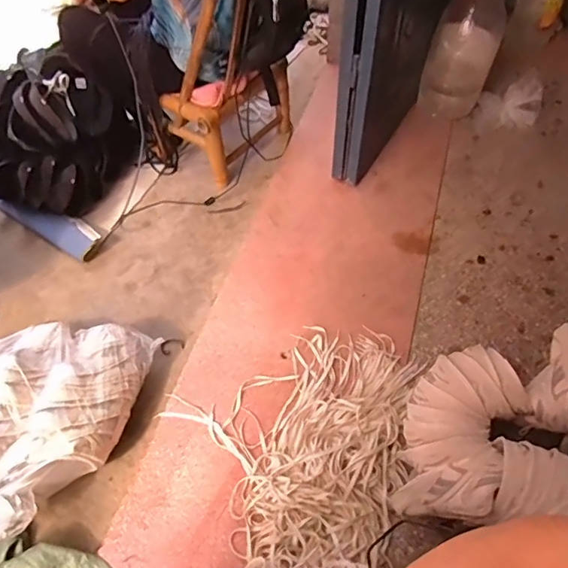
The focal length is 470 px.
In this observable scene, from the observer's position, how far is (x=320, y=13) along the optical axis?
210.2 centimetres

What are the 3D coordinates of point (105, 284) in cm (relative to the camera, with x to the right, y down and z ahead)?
(-48.1, 0.3, 127.0)

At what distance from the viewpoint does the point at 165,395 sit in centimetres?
104.3

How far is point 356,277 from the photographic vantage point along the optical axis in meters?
1.206

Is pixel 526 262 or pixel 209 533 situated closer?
pixel 209 533

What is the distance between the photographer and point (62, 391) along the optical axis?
2.886ft

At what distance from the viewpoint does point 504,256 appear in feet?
4.185

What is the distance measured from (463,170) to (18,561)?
59.07 inches

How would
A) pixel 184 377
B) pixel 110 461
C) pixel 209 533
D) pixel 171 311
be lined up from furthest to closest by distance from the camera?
pixel 171 311, pixel 184 377, pixel 110 461, pixel 209 533

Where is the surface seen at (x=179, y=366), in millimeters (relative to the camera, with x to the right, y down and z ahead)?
(-246, 197, 1091)

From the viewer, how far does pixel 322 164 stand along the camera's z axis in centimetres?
149.0

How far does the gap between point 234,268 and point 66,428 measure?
0.581 m

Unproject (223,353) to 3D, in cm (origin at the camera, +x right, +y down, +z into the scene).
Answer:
(-14.6, 16.8, 111.3)

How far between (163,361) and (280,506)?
0.447 metres

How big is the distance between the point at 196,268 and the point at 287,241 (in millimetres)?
255

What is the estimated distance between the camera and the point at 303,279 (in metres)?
1.220

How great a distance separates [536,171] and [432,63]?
18.76 inches

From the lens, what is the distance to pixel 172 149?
1.524 m

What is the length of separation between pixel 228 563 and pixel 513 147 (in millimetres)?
1461

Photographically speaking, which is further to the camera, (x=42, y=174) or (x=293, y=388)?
(x=42, y=174)

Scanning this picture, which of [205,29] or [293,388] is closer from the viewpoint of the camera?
[293,388]

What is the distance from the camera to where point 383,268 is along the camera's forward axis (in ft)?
4.044

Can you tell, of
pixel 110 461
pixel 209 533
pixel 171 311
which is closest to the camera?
pixel 209 533
